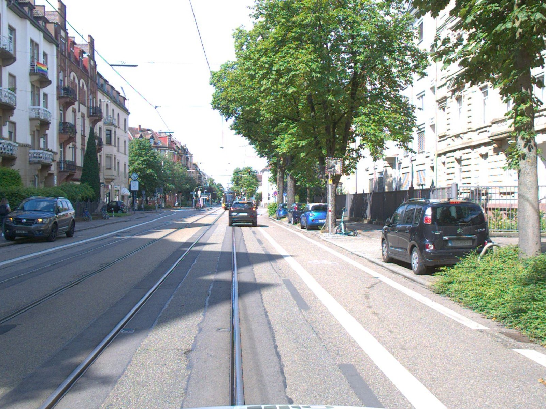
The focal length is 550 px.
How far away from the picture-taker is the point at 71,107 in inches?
2275

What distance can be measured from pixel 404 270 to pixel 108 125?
6526 cm

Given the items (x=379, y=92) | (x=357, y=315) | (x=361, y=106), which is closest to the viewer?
(x=357, y=315)

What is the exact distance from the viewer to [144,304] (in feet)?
27.7

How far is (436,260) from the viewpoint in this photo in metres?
11.9

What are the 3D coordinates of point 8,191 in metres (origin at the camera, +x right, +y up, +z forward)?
(-13.63, 0.65, 28.06)

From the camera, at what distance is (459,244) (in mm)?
12057

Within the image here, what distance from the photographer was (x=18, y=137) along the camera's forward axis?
143ft

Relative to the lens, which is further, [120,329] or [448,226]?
[448,226]

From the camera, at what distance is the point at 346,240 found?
2320 cm

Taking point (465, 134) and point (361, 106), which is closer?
point (361, 106)

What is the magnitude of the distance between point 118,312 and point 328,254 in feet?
33.4

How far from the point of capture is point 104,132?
72173mm

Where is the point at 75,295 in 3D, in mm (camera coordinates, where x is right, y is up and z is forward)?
(-3272, -1440, 9088)

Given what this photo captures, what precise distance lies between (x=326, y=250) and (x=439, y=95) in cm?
2561

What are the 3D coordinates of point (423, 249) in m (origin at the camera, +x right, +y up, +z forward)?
(3.34, -0.95, 12.34)

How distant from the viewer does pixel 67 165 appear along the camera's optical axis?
5622 cm

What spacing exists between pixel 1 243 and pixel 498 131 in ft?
82.6

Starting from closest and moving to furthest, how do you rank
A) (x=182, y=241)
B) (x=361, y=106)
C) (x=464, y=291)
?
(x=464, y=291) → (x=182, y=241) → (x=361, y=106)

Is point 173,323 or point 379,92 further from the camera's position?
point 379,92

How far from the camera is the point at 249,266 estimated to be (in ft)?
43.5

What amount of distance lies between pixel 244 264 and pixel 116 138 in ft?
216

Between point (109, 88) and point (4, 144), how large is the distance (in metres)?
41.4
